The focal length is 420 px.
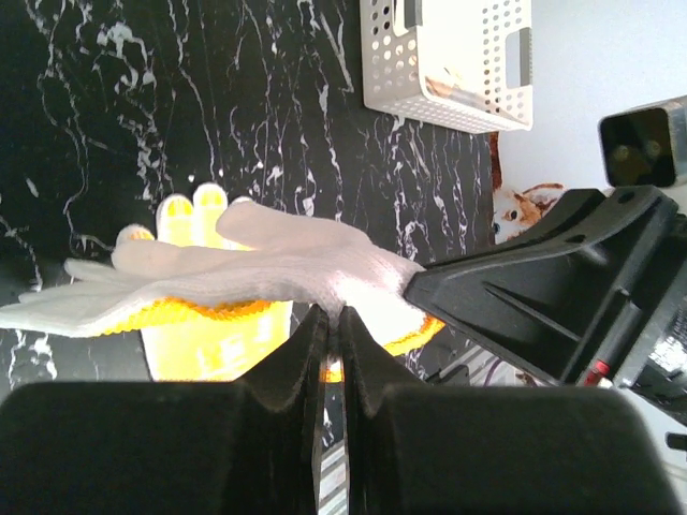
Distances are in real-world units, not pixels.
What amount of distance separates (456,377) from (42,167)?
1.849 ft

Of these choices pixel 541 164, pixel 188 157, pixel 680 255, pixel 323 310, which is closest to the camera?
pixel 323 310

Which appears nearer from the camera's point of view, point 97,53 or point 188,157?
point 97,53

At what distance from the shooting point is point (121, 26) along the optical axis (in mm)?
279

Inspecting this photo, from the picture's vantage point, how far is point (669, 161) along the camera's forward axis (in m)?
0.206

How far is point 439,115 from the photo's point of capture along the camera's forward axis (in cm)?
50.0

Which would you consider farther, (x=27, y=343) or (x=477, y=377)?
(x=477, y=377)

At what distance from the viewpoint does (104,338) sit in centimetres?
27.8

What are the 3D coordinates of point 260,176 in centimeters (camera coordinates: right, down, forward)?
(-6.5, -7.4, 36.5)

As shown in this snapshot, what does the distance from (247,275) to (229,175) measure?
0.639 feet

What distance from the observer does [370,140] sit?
472 mm

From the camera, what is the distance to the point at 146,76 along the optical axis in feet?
0.956

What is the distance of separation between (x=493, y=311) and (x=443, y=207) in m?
0.423

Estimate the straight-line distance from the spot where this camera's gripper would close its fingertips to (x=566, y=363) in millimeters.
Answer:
112

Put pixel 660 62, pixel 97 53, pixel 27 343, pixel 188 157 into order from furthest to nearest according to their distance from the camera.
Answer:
pixel 660 62, pixel 188 157, pixel 97 53, pixel 27 343

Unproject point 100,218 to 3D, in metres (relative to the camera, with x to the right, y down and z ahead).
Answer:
(-0.154, -0.028, 0.273)

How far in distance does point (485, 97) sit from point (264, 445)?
26.90 inches

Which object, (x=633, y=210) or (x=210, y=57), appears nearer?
(x=633, y=210)

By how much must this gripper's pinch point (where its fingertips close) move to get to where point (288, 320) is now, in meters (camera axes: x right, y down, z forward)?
(-0.042, 0.035, 0.238)

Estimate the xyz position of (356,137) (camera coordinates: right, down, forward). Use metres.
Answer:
(0.023, -0.133, 0.454)

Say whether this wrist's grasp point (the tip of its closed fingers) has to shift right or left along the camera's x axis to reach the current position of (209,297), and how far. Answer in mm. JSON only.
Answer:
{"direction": "left", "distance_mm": 51}

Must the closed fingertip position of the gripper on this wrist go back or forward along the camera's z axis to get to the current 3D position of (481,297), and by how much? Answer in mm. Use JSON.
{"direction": "forward", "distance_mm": 38}

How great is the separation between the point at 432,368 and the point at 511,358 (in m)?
0.418

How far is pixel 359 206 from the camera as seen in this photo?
46.0cm

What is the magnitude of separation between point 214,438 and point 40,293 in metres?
0.270

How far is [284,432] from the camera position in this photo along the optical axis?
0.048m

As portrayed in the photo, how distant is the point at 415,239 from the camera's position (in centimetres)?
54.4
